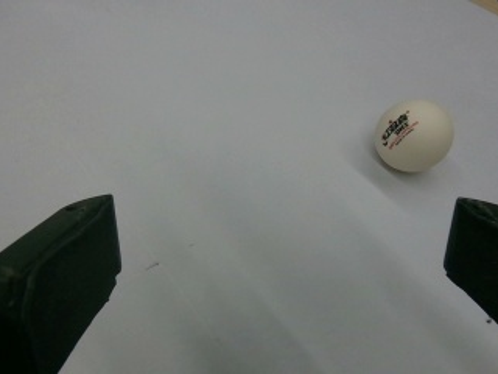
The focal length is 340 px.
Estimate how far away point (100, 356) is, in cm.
12.7
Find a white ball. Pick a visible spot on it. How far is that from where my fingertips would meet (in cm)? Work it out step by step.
Where the fingertips would meet: at (279, 206), depth ≈ 11.2 cm
White ball: at (414, 125), depth ≈ 16.9 cm
Ahead = object depth - fingertip depth = 16.9 - 11.2 = 5.7 cm
Right of the fingertips ≈ 7.2 cm
Down from the fingertips ≈ -3.7 cm
Distance = √(ahead² + right² + down²) = √(5.7² + 7.2² + (-3.7)²) = 9.9 cm
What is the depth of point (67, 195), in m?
0.16
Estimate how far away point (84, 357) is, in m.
0.13
